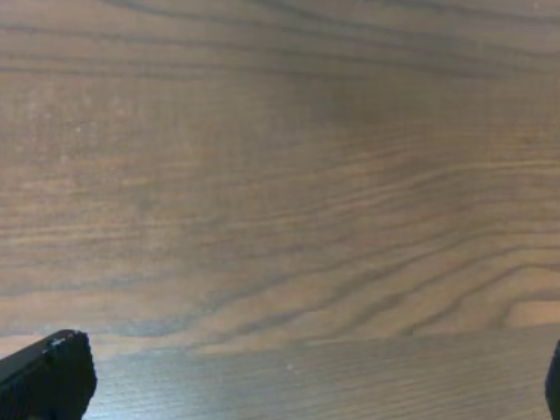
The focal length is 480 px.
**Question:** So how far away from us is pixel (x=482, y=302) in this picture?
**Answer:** 13.5 inches

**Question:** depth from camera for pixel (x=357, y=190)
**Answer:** 13.7 inches

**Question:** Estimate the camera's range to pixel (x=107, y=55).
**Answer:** 13.6 inches

